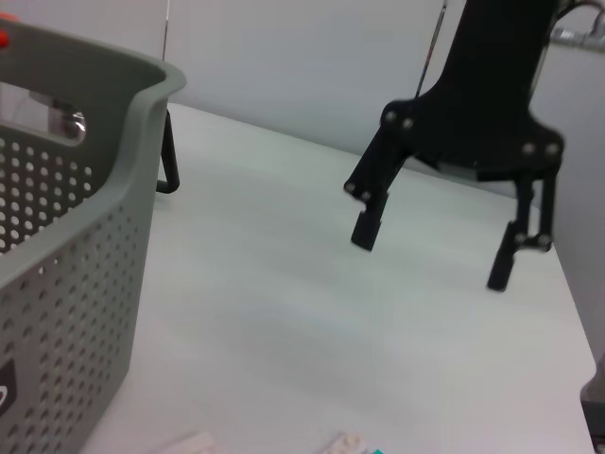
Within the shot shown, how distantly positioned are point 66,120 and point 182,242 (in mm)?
146

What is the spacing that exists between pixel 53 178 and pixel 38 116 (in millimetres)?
218

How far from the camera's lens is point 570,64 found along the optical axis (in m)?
0.764

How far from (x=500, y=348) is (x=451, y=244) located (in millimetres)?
184

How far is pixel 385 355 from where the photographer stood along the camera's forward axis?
1.439 feet

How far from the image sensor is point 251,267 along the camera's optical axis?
0.510m

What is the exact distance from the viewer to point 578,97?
77.7cm

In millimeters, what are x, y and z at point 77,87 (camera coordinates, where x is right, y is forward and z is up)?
(-124, 328, 81)

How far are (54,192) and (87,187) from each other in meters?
0.024

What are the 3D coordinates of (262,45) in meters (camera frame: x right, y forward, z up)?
(-0.049, 0.845, 0.271)

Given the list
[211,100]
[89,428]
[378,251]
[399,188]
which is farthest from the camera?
[211,100]

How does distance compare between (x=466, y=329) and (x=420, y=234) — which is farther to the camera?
(x=420, y=234)

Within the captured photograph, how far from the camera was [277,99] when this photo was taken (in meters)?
0.872

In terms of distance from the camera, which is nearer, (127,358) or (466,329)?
(127,358)

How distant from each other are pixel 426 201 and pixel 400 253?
17.4 centimetres

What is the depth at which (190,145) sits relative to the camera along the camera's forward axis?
0.747 meters

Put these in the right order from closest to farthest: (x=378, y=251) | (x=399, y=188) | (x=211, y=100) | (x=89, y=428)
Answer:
(x=89, y=428) < (x=378, y=251) < (x=399, y=188) < (x=211, y=100)

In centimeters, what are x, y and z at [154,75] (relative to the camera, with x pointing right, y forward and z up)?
(-7.4, 30.4, 8.2)

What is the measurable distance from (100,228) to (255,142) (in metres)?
0.577

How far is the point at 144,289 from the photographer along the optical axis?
1.468 ft

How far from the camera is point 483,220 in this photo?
2.412 feet

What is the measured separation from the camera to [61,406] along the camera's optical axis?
25.9cm

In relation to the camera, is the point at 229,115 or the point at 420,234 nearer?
the point at 420,234
